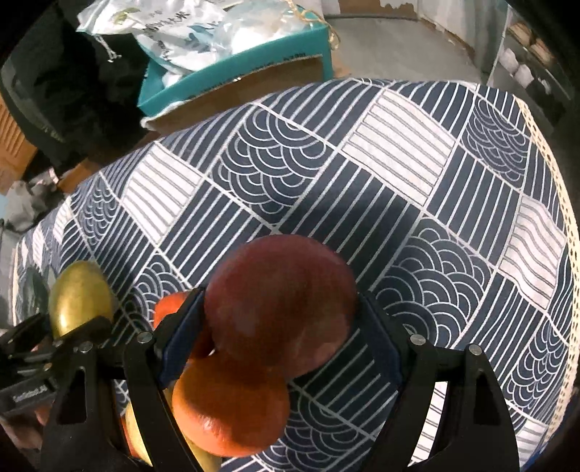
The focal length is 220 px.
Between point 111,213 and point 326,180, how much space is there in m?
0.213

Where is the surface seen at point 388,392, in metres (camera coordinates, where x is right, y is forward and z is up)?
(0.068, 0.103, -0.100)

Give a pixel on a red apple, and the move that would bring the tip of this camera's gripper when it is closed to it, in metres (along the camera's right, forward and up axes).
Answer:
(281, 301), offset (-0.001, -0.043, 0.010)

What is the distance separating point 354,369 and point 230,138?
0.183m

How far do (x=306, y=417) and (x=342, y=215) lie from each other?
139 millimetres

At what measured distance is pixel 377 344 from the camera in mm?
80

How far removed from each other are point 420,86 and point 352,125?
8.2cm

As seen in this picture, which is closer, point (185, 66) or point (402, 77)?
point (185, 66)

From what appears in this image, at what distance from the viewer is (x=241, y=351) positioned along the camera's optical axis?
90 mm

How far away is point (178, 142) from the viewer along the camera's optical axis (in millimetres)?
167

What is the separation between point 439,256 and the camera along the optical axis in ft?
0.388

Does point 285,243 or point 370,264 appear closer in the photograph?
point 285,243

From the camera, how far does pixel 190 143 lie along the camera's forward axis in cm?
16.4

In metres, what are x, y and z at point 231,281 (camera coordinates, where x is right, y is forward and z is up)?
(-0.021, 0.091, -0.019)

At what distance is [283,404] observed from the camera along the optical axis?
9.1 centimetres

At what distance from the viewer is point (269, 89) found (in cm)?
33.2

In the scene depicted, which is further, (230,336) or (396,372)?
(230,336)

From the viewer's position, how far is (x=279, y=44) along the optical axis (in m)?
0.250
